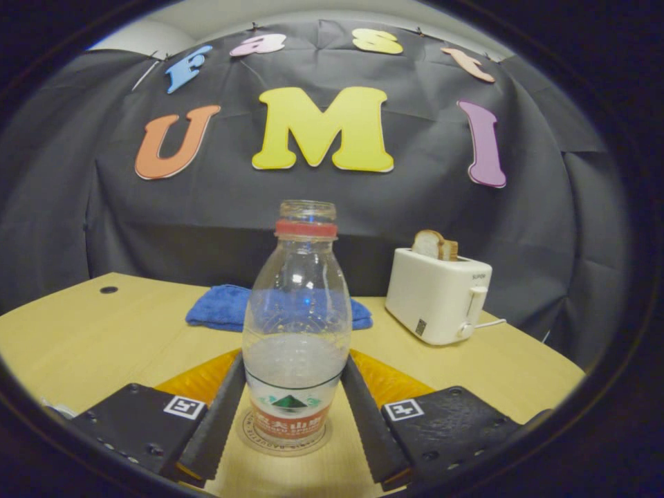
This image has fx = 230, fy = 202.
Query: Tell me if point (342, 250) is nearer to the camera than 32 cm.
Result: no
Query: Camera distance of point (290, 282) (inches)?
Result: 4.0
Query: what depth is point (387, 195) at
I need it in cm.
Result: 51.4
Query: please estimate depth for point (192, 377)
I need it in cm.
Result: 7.9
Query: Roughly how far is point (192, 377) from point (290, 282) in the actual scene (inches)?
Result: 3.2
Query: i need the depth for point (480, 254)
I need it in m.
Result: 0.532
